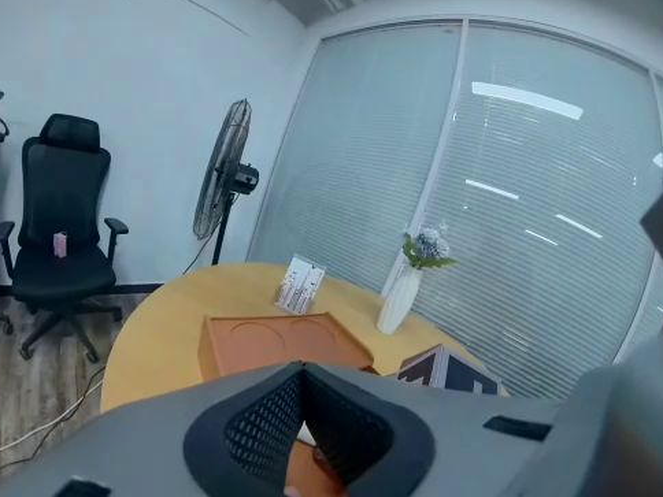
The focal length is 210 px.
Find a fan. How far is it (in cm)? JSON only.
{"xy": [229, 180], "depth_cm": 103.3}
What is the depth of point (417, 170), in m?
0.892
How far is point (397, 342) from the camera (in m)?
0.555
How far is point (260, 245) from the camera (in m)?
1.629
